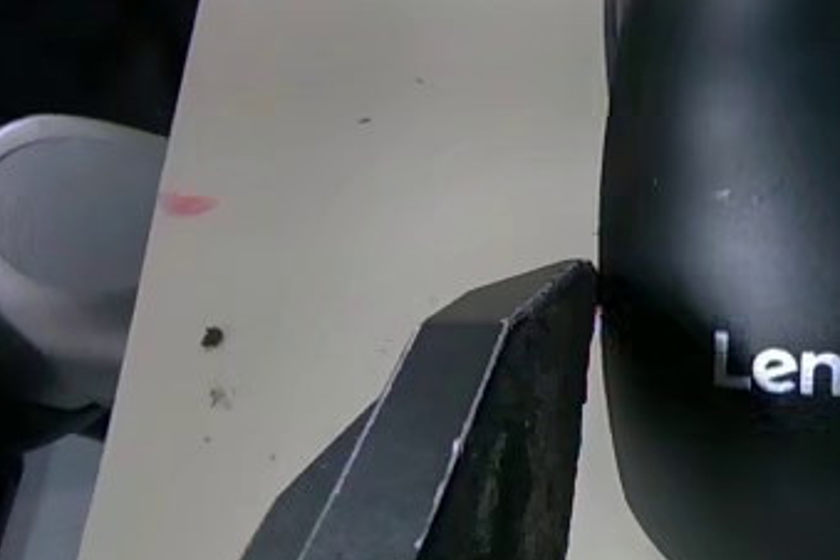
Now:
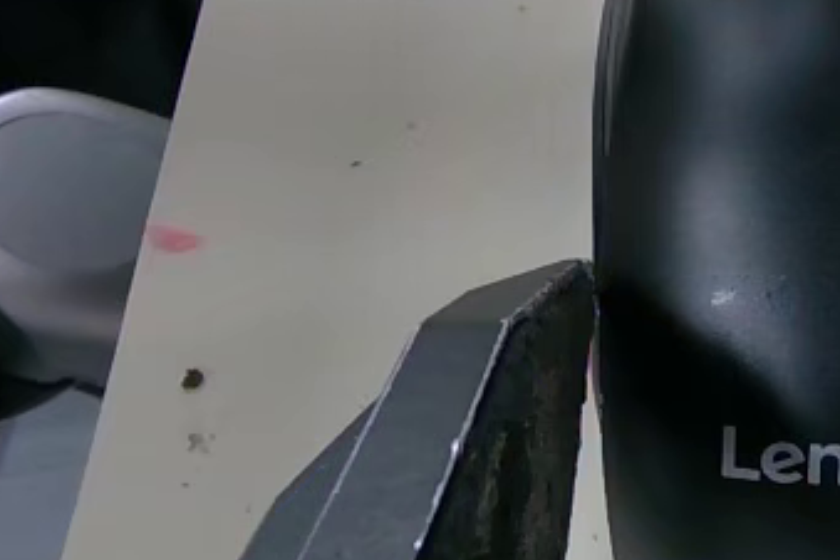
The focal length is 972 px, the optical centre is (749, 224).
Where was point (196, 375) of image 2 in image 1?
[216, 333]
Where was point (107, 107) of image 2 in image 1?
[115, 132]
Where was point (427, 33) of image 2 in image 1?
out of view
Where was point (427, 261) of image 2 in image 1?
[443, 207]
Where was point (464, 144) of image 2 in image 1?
[474, 94]
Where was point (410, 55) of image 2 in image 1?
[413, 15]
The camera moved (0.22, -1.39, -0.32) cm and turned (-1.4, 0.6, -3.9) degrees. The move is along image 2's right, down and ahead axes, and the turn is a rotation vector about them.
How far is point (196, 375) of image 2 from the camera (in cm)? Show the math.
Match in image 1: (216, 333)
Lens distortion: small
Corrected for the turn = (216, 333) rotated by (1.4, -0.6, 3.9) degrees = (198, 273)
Disparity in y = 273 − 375 = -102 px
Pixels from centre = 273 − 224 = 49 px
Depth = (focal length × move down − pixels from centre × move ahead) / disparity = (972 × (-1.39) − 49 × (-0.32)) / (-102) = (-1351.08 − (-15.68)) / (-102) = -1335.4 / (-102) = 13.1 cm
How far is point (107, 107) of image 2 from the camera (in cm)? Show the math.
Match in image 1: (115, 132)
Lens distortion: too large to triangulate
Estimated depth ≈ 32.0 cm
